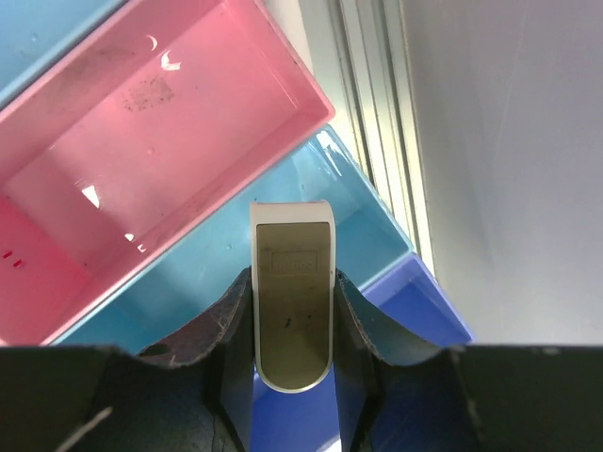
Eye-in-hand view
> Compute the depth of pixel 110,314 in camera coordinates. Use millimetres.
226 millimeters
> How far is pixel 386,342 from me, looking through this camera? Use millimetres.
76 millimeters
> farther from camera: pixel 109,326 than pixel 551,293? (yes/no)
yes
> What's the length of the vector from pixel 551,293 to pixel 110,314? Use millimetres.
249 millimeters
> how far pixel 386,342 from pixel 109,180
Use millimetres.
191 millimeters
